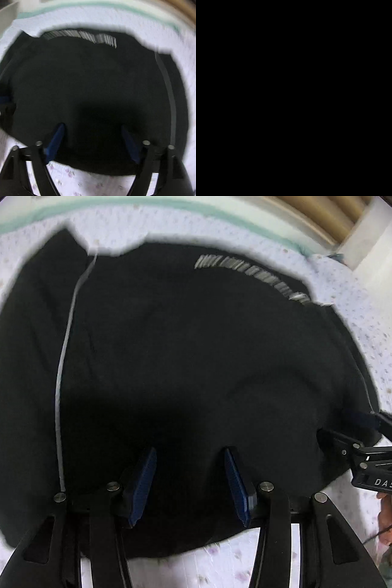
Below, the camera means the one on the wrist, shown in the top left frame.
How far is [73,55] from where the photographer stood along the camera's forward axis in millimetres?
172

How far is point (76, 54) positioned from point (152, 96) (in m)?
0.166

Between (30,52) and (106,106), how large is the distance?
238 mm

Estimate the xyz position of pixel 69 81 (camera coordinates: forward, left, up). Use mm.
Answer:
(151, 48, 28)

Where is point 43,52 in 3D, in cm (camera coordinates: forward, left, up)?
(17.8, 12.9, 11.0)

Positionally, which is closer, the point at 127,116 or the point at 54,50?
the point at 127,116

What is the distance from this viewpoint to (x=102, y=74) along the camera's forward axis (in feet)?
0.512

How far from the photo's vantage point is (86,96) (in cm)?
14.1

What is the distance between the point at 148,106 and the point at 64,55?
0.189 metres

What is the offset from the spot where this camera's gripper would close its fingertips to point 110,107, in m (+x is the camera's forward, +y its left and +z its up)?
(0.006, -0.022, 0.027)

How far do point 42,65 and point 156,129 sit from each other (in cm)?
24.5

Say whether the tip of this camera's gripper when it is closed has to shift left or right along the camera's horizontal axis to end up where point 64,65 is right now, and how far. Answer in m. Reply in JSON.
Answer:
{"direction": "left", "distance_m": 0.060}

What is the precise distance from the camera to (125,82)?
0.149m

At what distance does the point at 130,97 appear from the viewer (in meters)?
0.139

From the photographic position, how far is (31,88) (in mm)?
144

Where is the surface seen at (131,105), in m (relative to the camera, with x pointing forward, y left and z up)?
(0.135, -0.050, -0.011)

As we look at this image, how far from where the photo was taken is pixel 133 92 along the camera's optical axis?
142mm

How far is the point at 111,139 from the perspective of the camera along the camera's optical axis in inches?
4.68

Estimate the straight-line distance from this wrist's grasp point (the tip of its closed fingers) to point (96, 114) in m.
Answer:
0.017

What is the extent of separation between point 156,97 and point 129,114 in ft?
0.207

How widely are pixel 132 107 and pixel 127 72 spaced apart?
0.064 meters

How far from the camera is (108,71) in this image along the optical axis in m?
0.158

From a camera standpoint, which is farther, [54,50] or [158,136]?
[54,50]
